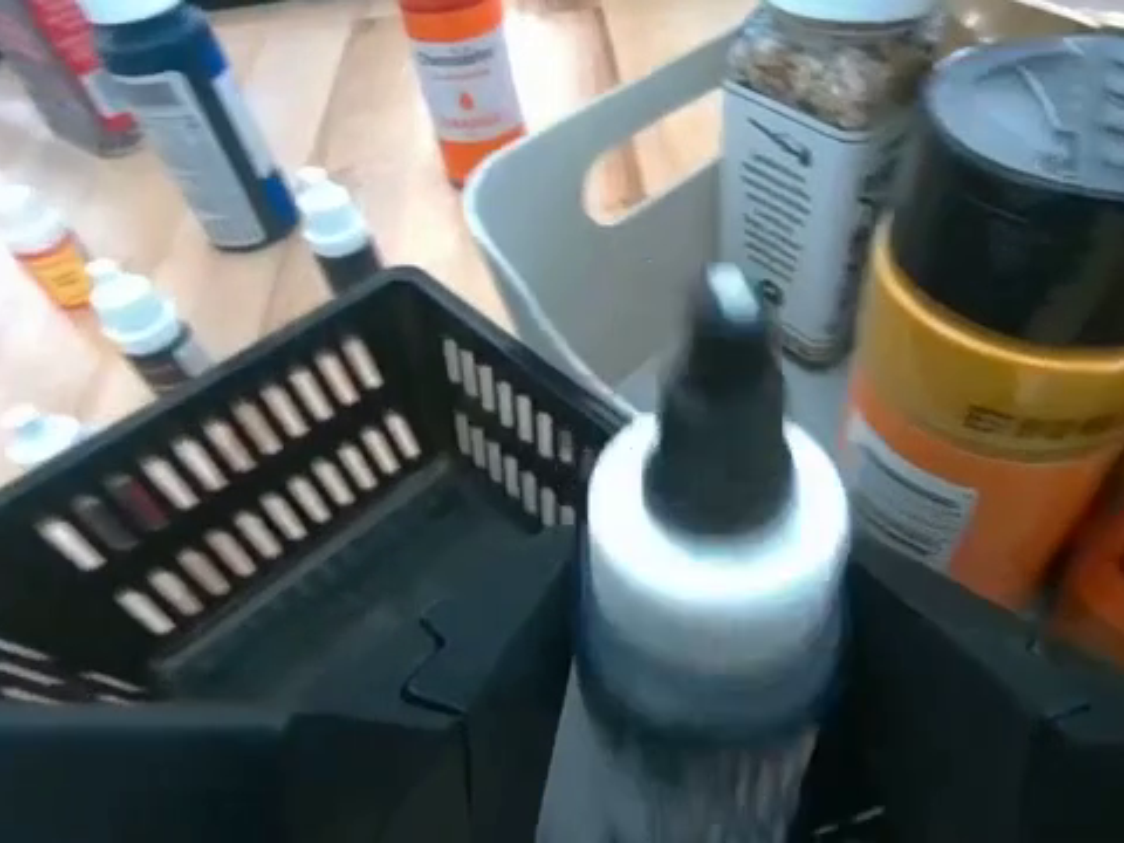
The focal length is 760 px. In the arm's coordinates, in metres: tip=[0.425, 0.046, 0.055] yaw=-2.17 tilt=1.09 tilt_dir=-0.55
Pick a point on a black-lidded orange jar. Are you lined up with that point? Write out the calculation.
Black-lidded orange jar: pixel (1026, 305)
Where the gripper would land, going straight down: (722, 719)
Gap right in the image ≈ 0.040 m
Gap up in the image ≈ 0.016 m
Image right, in the arm's axes = (cos(yaw), sin(yaw)) = (cos(-2.17), sin(-2.17)) = (-0.564, -0.826)
Image up, in the arm's axes = (-sin(yaw), cos(yaw)) = (0.826, -0.564)
Move = gap right × image right + gap up × image up = 0.040 × (-0.564, -0.826) + 0.016 × (0.826, -0.564) = (-0.009, -0.042) m
New position = tip + move = (0.425, 0.046) + (-0.009, -0.042) = (0.416, 0.004) m
Distance to move = √((-0.009)² + (-0.042)²) = 0.043 m
Lined up (within 0.02 m)? 0.043 ≥ 0.02, so no
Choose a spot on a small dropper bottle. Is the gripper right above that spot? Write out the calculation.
Small dropper bottle: pixel (715, 502)
Where the gripper would land, going straight down: (722, 719)
Gap right in the image ≈ -0.001 m
Gap up in the image ≈ -0.014 m, after correcting for the viewing angle (in raw pixels, the point is above the landing spot)
Image right, in the arm's axes = (cos(yaw), sin(yaw)) = (cos(-2.17), sin(-2.17)) = (-0.564, -0.826)
Image up, in the arm's axes = (-sin(yaw), cos(yaw)) = (0.826, -0.564)
Move = gap right × image right + gap up × image up = -0.001 × (-0.564, -0.826) + (-0.014) × (0.826, -0.564) = (-0.011, 0.009) m
New position = tip + move = (0.425, 0.046) + (-0.011, 0.009) = (0.414, 0.055) m
Distance to move = √((-0.011)² + 0.009²) = 0.014 m
Lined up (within 0.02 m)? 0.014 < 0.02, so yes
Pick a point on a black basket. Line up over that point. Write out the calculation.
Black basket: pixel (256, 542)
Where the gripper would land, going straight down: (722, 719)
Gap right in the image ≈ -0.115 m
Gap up in the image ≈ 0.046 m
Image right, in the arm's axes = (cos(yaw), sin(yaw)) = (cos(-2.17), sin(-2.17)) = (-0.564, -0.826)
Image up, in the arm's axes = (-sin(yaw), cos(yaw)) = (0.826, -0.564)
Move = gap right × image right + gap up × image up = -0.115 × (-0.564, -0.826) + 0.046 × (0.826, -0.564) = (0.103, 0.069) m
New position = tip + move = (0.425, 0.046) + (0.103, 0.069) = (0.528, 0.115) m
Distance to move = √(0.103² + 0.069²) = 0.124 m
Already lined up (within 0.02 m)? 0.124 ≥ 0.02, so no
